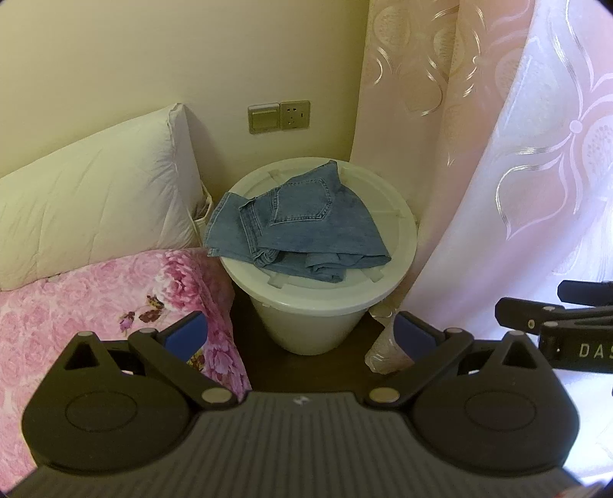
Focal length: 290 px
Can the camera see the white pillow right now? Answer yes or no.

Yes

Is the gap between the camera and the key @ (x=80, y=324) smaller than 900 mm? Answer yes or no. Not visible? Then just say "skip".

skip

Which is at less depth: the spot at (x=202, y=208) or the spot at (x=421, y=240)? Reply in plain English.

The spot at (x=421, y=240) is in front.

Give a pixel on the pink patterned curtain, and its distance along the optical axis in mm. Not visible? Then just say "skip".

(x=536, y=153), 269 mm

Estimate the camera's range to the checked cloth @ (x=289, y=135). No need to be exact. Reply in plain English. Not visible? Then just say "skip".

skip

What depth does the camera see the pink floral blanket @ (x=77, y=307) at? No need to be exact. Reply in plain English. Not visible? Then just say "skip".

Close to 524 mm.

